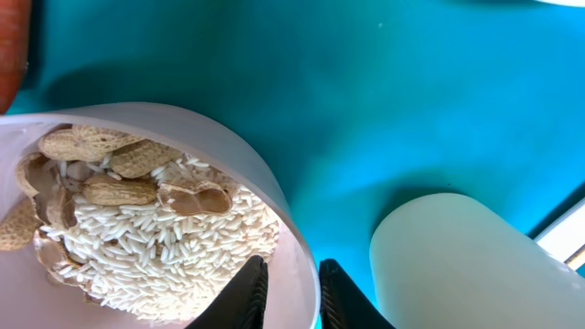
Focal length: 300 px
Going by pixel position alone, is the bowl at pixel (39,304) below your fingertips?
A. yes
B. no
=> A.
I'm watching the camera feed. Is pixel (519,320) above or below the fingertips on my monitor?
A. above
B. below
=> B.
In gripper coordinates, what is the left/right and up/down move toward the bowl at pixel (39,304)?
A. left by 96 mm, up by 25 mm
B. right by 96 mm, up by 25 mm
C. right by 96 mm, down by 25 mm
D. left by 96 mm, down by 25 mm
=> D.
